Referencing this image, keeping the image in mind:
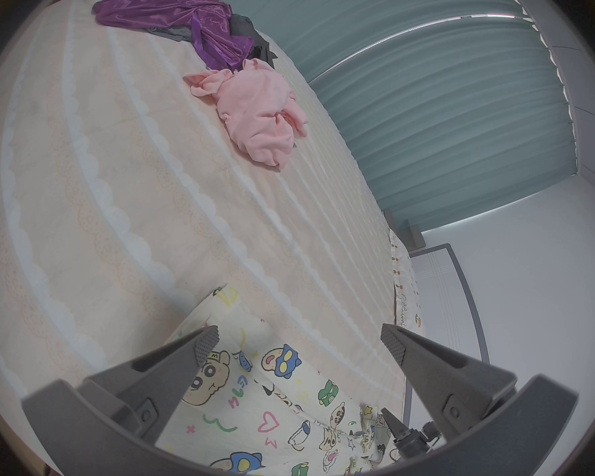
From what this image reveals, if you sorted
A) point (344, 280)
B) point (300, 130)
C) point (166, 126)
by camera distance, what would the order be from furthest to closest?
point (344, 280) → point (300, 130) → point (166, 126)

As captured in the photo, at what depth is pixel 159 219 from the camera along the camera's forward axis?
0.409ft

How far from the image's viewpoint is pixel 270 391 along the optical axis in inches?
5.03

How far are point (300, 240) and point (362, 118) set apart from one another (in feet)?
4.461

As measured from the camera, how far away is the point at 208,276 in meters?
0.145

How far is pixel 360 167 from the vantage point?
4.507 feet

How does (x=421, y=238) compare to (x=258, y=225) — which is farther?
(x=421, y=238)

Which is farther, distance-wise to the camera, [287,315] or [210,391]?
[287,315]

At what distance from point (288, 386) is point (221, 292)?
0.140 m

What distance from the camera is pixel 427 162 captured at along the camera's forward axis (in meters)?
1.146

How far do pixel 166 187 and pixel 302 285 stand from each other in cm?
20.7

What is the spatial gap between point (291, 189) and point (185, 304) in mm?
246

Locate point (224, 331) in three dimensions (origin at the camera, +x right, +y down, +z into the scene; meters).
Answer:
(-0.060, 0.076, 0.123)

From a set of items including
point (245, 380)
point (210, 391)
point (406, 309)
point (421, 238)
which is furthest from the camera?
point (421, 238)

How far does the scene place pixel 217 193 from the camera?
181 mm

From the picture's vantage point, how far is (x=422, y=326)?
0.680 m

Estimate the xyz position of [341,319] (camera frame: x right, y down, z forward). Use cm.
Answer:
(8.4, 15.4, 30.3)

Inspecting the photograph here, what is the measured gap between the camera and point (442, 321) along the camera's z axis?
776mm

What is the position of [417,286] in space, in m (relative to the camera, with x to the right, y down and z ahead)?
(0.866, 0.347, 1.066)

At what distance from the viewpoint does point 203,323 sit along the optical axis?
11.5cm

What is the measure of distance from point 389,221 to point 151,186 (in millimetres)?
1697

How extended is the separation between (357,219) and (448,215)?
143.1 centimetres

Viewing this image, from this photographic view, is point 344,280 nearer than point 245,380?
No
